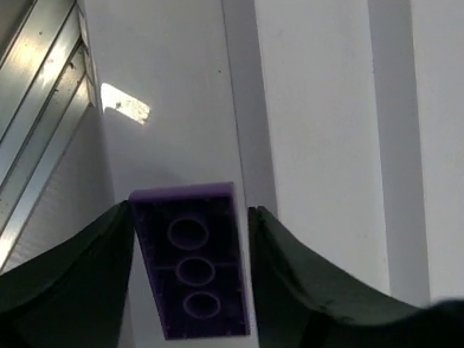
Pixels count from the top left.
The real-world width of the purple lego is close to 30mm.
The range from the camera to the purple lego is 149mm.
